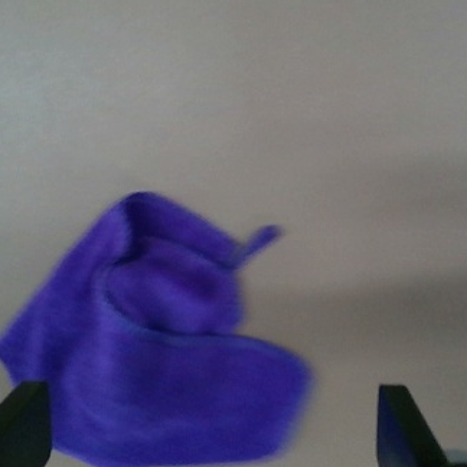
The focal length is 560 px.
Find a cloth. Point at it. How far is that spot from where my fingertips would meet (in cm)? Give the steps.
Where the fingertips would meet: pixel (219, 395), depth: about 16.4 cm
Cloth: pixel (126, 330), depth: about 27.6 cm
Ahead = object depth - fingertip depth = 27.6 - 16.4 = 11.2 cm
Right of the fingertips: about -5.3 cm
Down from the fingertips: about 0.9 cm
Total distance = sqrt(ahead^2 + right^2 + down^2) = sqrt(11.2^2 + (-5.3)^2 + 0.9^2) = 12.4 cm
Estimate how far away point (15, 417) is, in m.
0.13
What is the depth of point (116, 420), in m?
0.30
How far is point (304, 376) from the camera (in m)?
0.32
